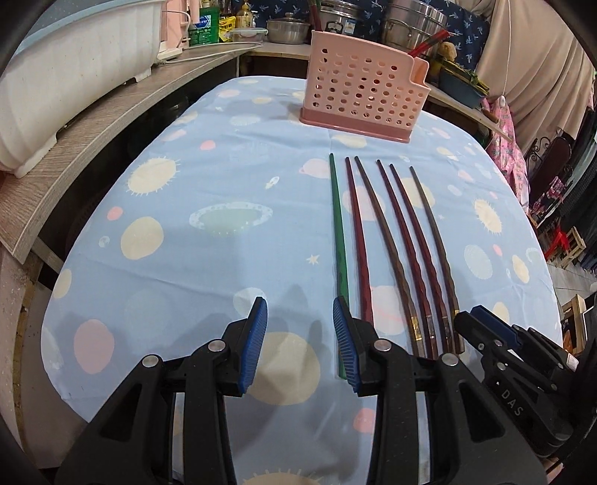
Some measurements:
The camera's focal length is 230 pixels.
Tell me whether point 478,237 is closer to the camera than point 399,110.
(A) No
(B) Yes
B
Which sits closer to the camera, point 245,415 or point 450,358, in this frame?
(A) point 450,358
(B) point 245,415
A
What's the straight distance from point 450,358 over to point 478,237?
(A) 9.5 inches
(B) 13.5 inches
A
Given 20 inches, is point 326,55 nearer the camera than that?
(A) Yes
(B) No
A
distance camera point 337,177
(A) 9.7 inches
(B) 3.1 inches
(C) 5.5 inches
A
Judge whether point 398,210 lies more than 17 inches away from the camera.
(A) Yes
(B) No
B
